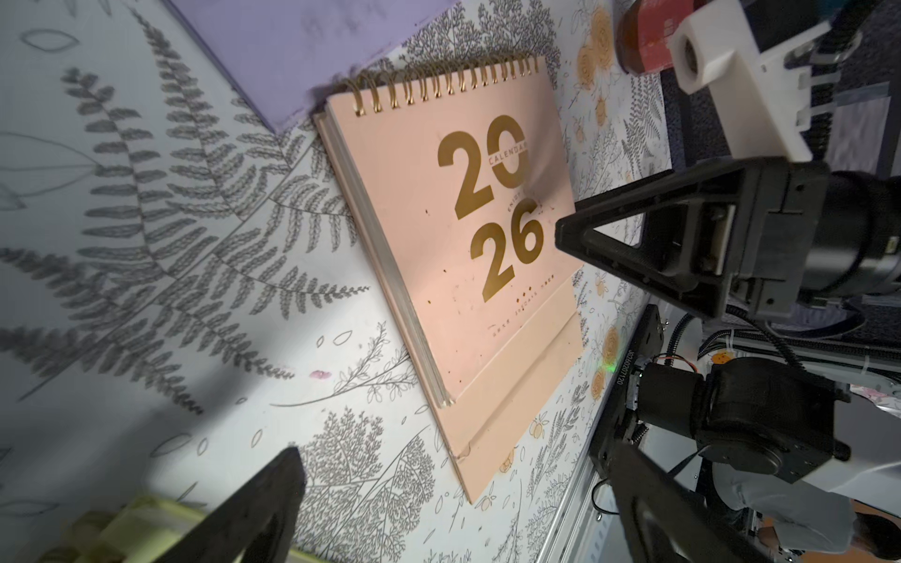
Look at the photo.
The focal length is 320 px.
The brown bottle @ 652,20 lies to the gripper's right.
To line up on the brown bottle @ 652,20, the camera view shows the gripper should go up.
